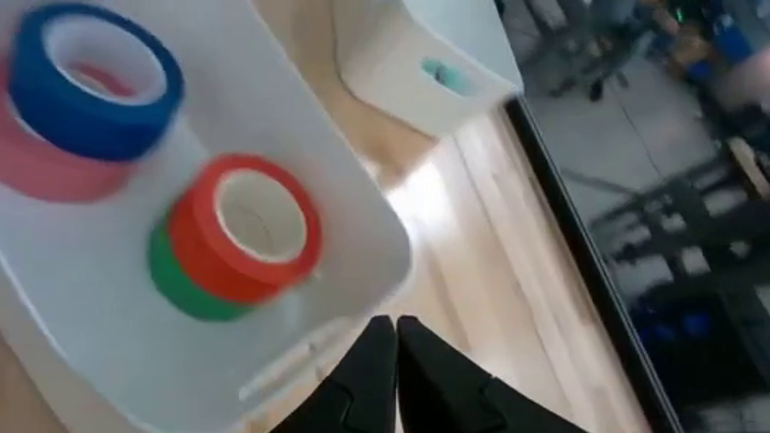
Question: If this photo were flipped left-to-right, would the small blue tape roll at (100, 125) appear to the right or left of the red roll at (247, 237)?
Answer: right

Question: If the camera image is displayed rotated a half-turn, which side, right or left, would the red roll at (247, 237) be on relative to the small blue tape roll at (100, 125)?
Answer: left

